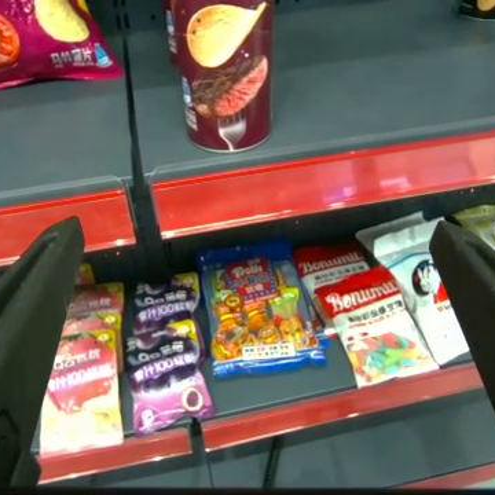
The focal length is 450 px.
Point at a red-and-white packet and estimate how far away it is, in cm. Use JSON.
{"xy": [362, 301], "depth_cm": 67.8}
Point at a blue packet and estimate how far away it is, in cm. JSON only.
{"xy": [264, 341], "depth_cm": 64.9}
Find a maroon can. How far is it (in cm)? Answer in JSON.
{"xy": [222, 28], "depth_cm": 26.7}
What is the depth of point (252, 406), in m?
0.618
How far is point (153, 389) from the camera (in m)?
0.622
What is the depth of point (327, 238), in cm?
82.5
